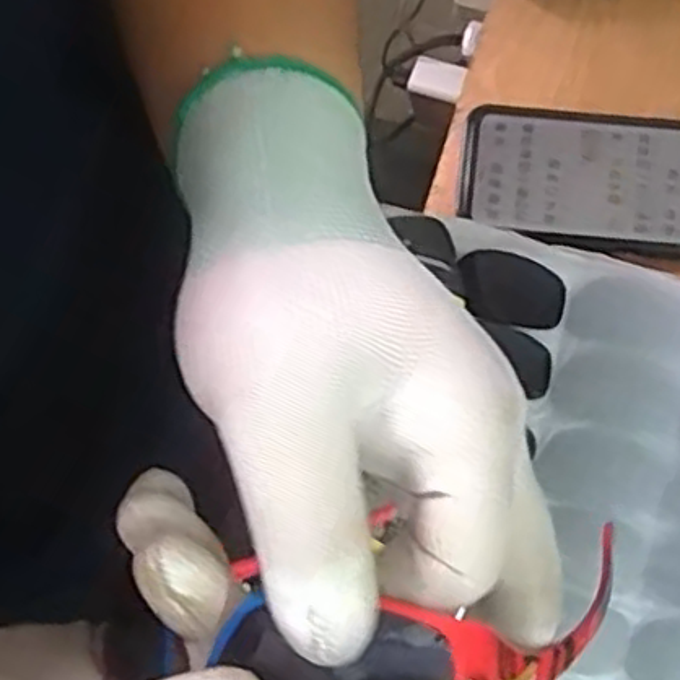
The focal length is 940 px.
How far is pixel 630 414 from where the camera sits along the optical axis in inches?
15.98

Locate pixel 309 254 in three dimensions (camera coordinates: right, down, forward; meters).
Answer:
(-0.007, -0.019, 0.216)

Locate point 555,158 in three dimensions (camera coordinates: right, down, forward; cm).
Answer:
(12.3, -10.4, 53.7)

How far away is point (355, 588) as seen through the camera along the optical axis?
0.20 metres

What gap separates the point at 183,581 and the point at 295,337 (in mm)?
67

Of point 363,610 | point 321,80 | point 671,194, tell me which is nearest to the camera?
point 363,610

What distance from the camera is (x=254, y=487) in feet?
0.66

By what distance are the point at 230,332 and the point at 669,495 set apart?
263 millimetres

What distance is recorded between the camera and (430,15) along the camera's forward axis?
69.2 cm

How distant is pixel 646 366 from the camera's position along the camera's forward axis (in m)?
0.41

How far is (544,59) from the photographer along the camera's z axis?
576mm

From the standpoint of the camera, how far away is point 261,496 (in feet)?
0.66

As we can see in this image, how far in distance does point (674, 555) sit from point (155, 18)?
292mm

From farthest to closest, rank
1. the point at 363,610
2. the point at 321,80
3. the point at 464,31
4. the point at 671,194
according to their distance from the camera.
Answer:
the point at 464,31 → the point at 671,194 → the point at 321,80 → the point at 363,610

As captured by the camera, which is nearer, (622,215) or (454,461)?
(454,461)

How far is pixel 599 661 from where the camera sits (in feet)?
1.29

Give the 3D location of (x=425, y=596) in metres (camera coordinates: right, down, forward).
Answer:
(0.019, 0.058, 0.213)

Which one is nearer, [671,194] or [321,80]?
[321,80]

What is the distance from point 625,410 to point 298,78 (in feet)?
0.74

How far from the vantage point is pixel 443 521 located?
0.21 meters

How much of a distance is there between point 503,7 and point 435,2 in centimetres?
11.6

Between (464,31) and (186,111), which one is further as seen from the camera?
(464,31)

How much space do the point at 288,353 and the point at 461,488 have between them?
0.05 m
